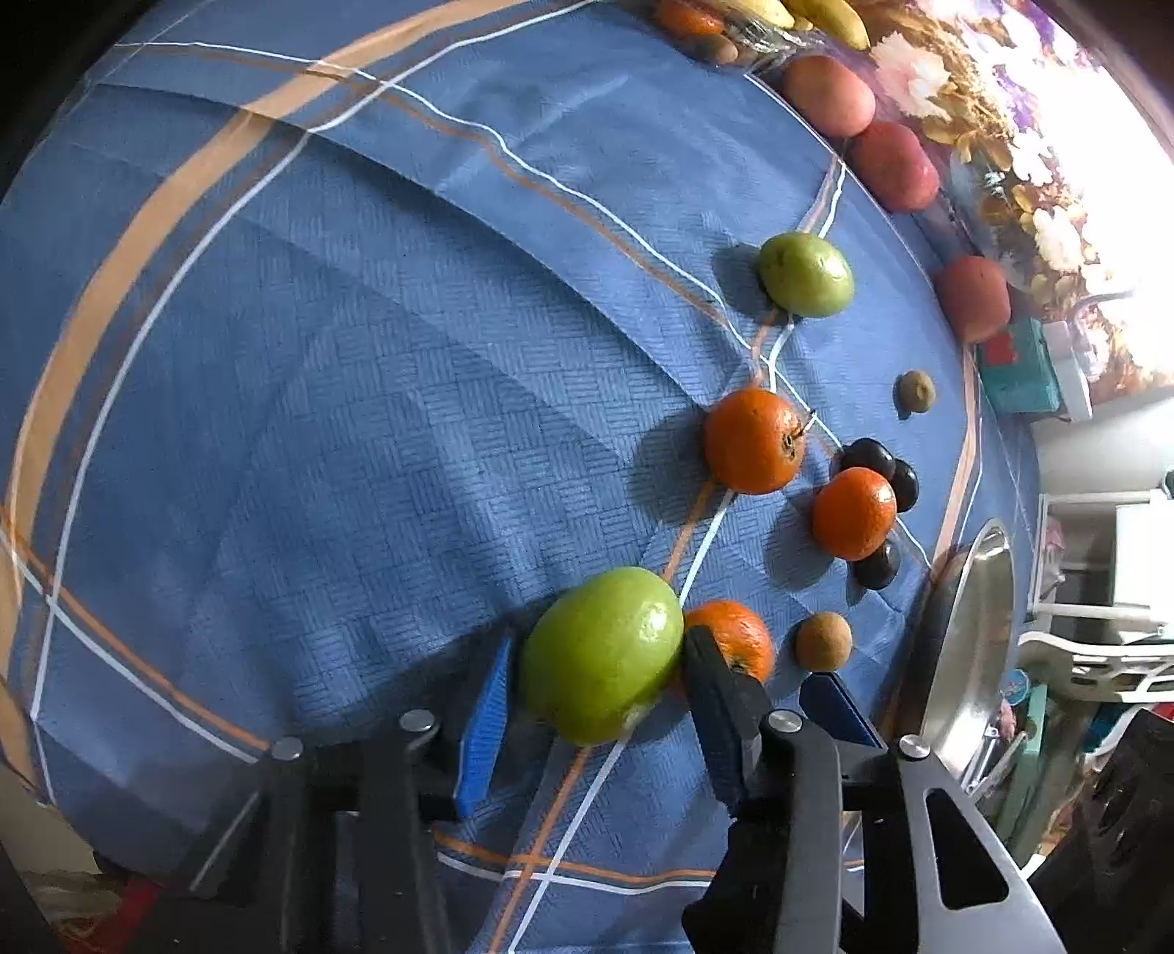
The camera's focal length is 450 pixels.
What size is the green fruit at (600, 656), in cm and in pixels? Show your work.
Real size ≈ 4.7 cm
Opposite edges: (548, 721), (663, 581)
Apparent size = sqrt((663 - 548)^2 + (721 - 581)^2) = 181 px
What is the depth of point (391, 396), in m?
0.110
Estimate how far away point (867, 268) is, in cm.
20.8
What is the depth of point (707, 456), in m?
0.146
